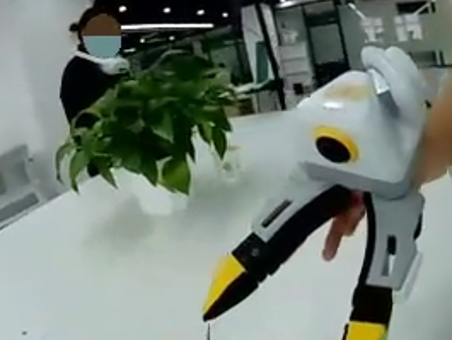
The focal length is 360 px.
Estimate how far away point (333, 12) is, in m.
4.972
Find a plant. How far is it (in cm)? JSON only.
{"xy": [142, 125], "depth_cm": 65.4}
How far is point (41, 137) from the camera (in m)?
2.877
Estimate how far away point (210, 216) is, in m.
0.743
